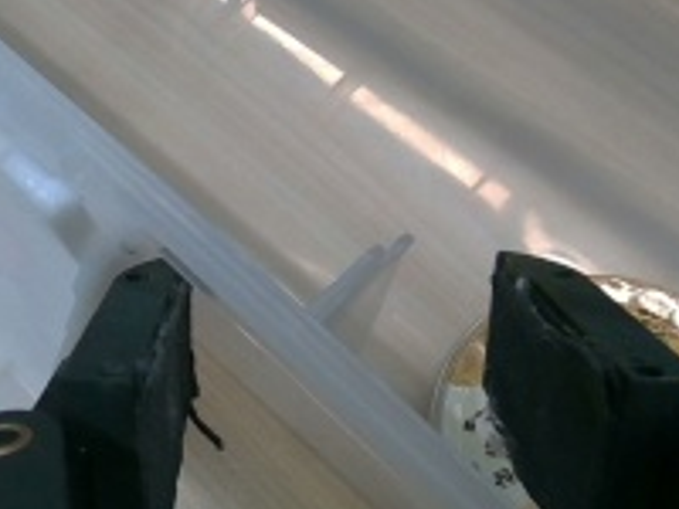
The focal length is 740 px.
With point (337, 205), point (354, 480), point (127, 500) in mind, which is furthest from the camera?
point (337, 205)

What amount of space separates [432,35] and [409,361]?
0.310 ft

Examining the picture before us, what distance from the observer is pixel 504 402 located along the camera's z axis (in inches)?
3.83

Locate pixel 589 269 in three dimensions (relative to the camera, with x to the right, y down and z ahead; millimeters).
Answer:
(62, 4, 192)

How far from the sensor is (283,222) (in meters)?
0.191

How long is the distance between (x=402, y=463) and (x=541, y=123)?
3.88 inches

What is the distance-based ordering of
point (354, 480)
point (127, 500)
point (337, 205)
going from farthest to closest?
point (337, 205) > point (354, 480) > point (127, 500)

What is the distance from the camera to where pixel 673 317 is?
0.158 meters

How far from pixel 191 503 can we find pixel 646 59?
0.561 ft

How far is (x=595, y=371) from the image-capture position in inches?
2.97

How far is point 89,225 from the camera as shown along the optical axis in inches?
3.27

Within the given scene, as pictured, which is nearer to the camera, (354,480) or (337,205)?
(354,480)

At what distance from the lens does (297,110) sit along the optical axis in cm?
20.2

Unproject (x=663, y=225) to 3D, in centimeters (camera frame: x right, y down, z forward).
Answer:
(8.3, -0.7, 19.8)

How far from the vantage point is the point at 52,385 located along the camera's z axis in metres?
0.069

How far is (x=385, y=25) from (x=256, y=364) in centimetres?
10.4

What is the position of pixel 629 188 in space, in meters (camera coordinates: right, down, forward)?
(0.076, -0.017, 0.201)

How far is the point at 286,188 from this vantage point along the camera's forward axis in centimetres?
19.4

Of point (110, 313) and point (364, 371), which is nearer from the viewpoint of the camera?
point (110, 313)

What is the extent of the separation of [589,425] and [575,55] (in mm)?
162

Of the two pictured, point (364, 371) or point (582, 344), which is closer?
point (582, 344)

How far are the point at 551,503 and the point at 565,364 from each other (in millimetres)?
16

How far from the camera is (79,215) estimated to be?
0.081 m
